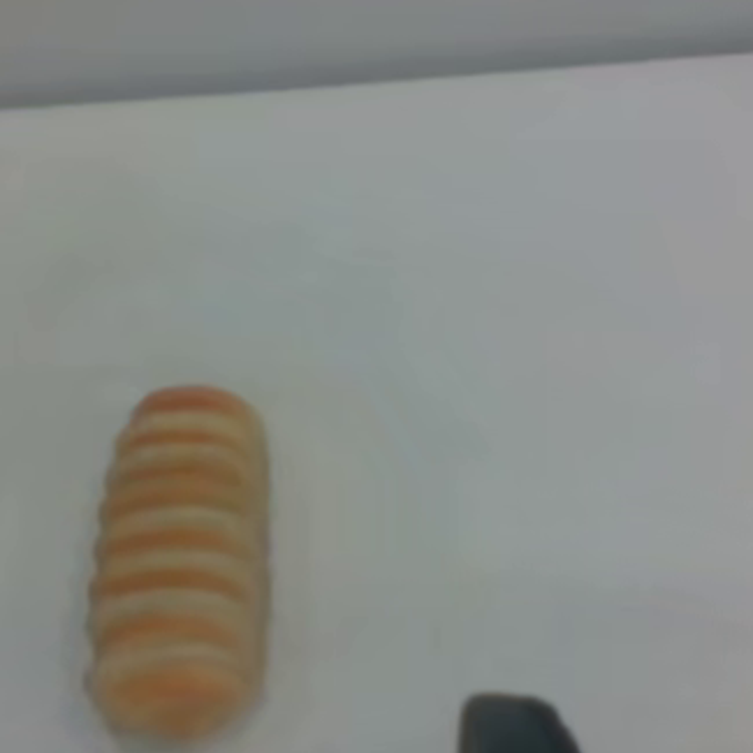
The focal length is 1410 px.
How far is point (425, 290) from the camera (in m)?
0.624
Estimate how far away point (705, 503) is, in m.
0.534
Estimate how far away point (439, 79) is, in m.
0.717
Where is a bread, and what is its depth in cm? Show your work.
Pixel: (181, 589)
Endpoints: (95, 558), (264, 569)
Span in pixels = √((264 − 95)² + (569 − 558)²) = 169 px
Physical span ≈ 6.1 cm
Depth = focal length × physical span / span in pixels = 1410 × 6.1 / 169 = 50.9 cm
